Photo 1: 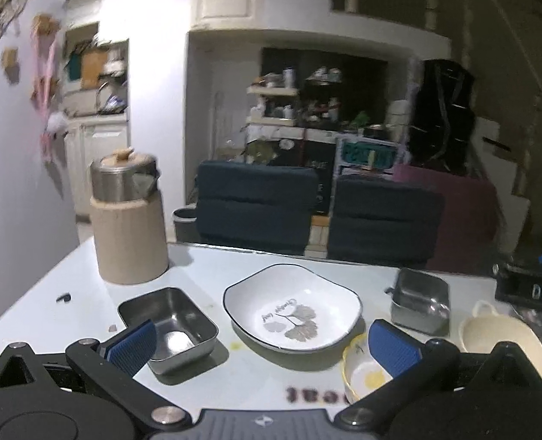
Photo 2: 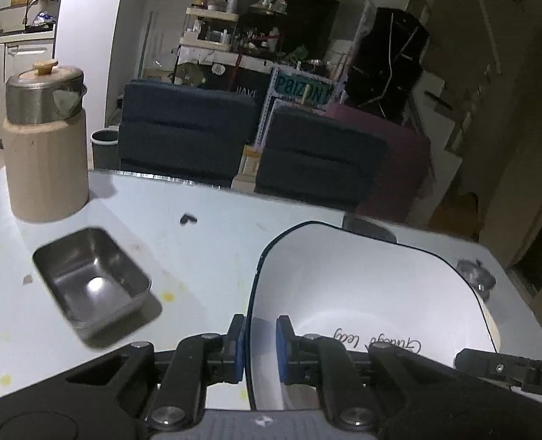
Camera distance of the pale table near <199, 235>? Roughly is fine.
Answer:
Around 0.48 meters
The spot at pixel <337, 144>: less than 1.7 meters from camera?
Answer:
Yes
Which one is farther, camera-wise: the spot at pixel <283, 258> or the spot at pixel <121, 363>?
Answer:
The spot at pixel <283, 258>
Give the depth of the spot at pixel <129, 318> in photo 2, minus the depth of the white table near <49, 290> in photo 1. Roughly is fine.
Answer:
-0.16 meters
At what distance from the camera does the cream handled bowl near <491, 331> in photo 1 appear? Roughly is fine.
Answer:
Around 0.41 meters
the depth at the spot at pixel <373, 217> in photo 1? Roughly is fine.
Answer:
Around 0.98 meters
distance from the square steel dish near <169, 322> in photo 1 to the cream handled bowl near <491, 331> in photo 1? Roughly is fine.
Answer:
Around 0.53 meters
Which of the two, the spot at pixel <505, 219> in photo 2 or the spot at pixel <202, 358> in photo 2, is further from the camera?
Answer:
The spot at pixel <505, 219> in photo 2
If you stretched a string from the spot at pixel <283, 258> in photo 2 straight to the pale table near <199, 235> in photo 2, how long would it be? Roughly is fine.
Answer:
Around 0.33 meters
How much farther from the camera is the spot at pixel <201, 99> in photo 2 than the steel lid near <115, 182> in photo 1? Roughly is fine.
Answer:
0.35 meters
